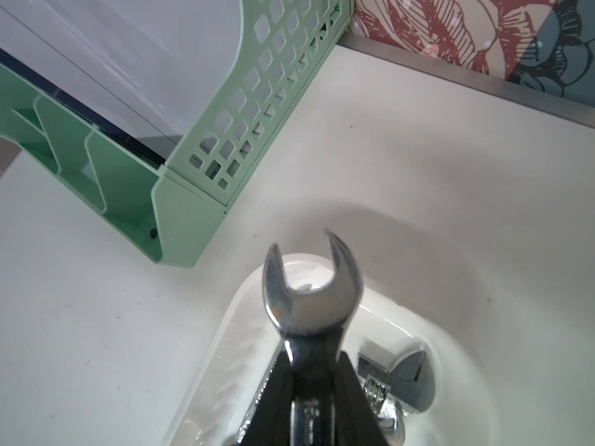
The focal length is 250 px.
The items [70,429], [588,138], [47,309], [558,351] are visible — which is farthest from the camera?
[47,309]

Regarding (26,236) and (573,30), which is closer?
(573,30)

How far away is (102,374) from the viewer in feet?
0.80

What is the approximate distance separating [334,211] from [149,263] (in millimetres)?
194

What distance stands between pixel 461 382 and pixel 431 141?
19.1 cm

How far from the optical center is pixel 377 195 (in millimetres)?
231

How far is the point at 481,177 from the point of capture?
21.6cm

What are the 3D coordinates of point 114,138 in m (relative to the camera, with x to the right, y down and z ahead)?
(-0.147, -0.064, 0.208)

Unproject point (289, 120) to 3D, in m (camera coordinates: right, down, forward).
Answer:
(-0.008, -0.103, 0.270)

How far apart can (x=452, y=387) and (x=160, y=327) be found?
0.25 metres

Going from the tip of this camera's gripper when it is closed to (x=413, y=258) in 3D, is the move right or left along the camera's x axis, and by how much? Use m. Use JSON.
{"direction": "right", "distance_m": 0.095}

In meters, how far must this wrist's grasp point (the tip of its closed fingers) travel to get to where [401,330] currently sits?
0.13

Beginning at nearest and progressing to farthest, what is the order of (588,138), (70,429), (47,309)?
(588,138) → (70,429) → (47,309)

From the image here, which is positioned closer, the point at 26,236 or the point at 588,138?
the point at 588,138

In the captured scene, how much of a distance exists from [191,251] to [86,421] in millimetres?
170

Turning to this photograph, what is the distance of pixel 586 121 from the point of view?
0.690ft

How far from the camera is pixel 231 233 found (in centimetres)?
25.0

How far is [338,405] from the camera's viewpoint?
64mm

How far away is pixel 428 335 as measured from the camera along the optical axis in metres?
0.19

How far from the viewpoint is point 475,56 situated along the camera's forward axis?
24.2cm

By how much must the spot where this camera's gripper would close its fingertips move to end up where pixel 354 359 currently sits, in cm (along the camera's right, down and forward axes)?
(4.1, 5.1, 10.2)

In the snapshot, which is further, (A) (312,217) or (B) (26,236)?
(B) (26,236)

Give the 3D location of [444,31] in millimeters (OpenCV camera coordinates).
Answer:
(145, -176, 239)

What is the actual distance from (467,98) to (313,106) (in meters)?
0.15

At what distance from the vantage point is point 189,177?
19.7 cm

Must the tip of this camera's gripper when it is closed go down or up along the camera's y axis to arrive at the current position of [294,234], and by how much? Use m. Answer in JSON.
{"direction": "up", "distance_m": 0.040}

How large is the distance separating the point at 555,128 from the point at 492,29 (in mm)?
101
